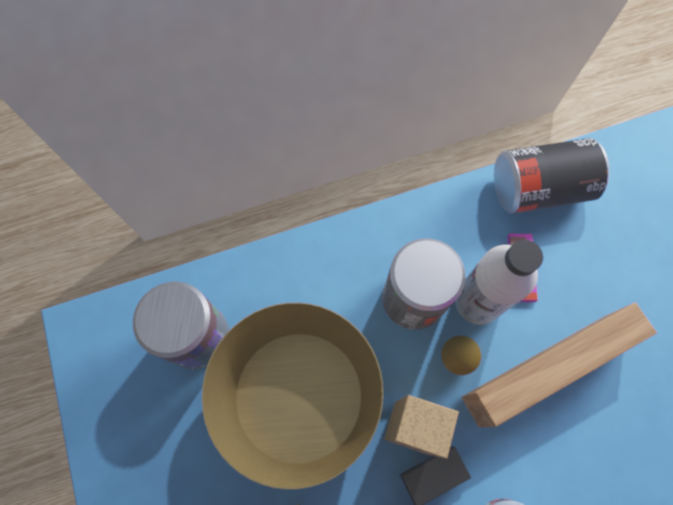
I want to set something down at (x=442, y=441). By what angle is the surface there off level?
0°
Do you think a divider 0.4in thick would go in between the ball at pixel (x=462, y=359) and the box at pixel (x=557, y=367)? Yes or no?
yes
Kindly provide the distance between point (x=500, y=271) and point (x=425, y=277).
2.8in
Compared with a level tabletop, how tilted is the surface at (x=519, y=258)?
0°
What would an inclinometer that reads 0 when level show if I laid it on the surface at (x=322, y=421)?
0°
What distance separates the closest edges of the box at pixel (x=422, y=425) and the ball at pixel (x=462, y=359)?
1.9in
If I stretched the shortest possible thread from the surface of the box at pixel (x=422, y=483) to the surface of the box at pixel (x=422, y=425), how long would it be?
0.2in
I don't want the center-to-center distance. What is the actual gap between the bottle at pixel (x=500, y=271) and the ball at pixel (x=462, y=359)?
0.9in
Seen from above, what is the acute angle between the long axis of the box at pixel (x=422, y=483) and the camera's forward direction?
64°
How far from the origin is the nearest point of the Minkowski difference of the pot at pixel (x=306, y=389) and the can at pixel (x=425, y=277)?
1.9in
